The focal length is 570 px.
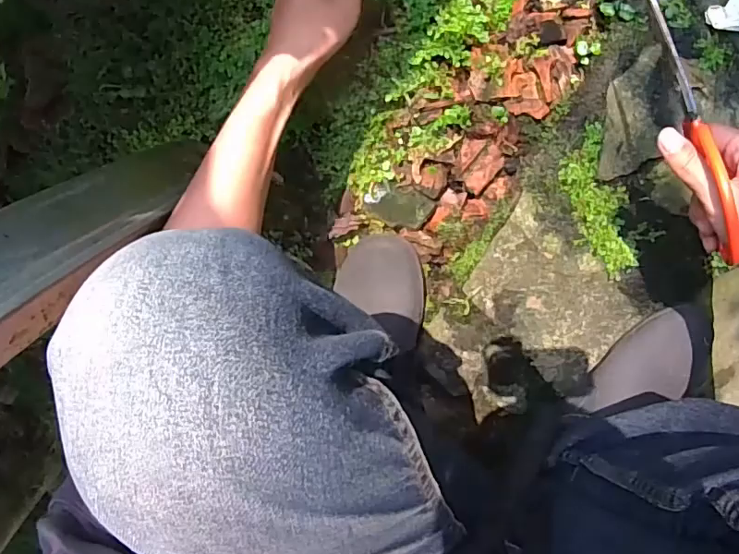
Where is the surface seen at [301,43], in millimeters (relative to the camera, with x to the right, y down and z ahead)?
(-50, -171, 390)

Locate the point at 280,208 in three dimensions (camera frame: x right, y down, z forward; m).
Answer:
(-0.090, -0.068, 0.566)

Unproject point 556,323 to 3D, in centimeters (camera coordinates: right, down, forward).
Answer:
(18.5, 4.7, 54.2)

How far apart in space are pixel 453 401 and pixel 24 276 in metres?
0.46

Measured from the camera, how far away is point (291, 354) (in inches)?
6.45

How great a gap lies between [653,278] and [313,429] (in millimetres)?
447

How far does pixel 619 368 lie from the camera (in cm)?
49.2

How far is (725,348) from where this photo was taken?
20.17 inches

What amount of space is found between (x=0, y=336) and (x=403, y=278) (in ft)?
1.28

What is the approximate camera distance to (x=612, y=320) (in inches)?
20.67

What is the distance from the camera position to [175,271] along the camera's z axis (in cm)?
17.4

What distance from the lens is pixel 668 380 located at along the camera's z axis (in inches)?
18.98

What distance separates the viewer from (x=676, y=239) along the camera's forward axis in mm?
486

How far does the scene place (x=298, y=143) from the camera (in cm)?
54.2

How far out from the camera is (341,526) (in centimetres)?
18.9
